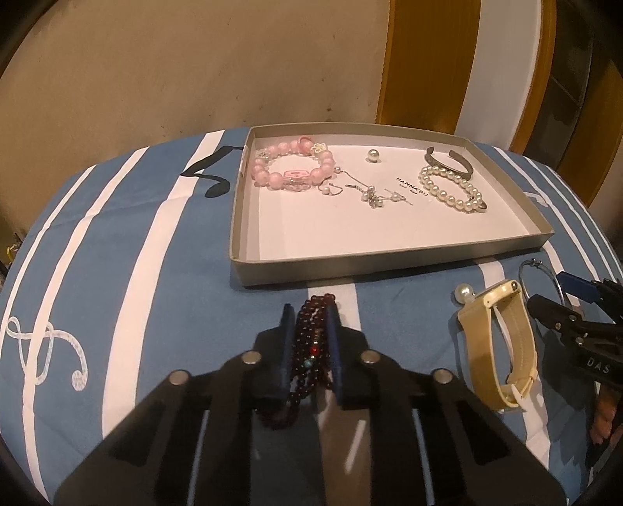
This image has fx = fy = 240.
### is the camera less than 3 inches away from the watch located at <502, 343>
no

### distance from camera to the single pearl located at <463, 293>?
5.2 inches

### Which one is closer to the lens, the loose pearl located at <373, 156> or the grey tray located at <389, 263>, in this image?
the grey tray

### How far is the loose pearl located at <373, 156> from the single pearl located at <463, 293>?
6.6 inches

### Estimate the distance from the camera to the spot at <237, 116>.
13.0 inches

### Am I right that the spot at <222, 170> is closer to the camera than the spot at <384, 56>, or not?
yes

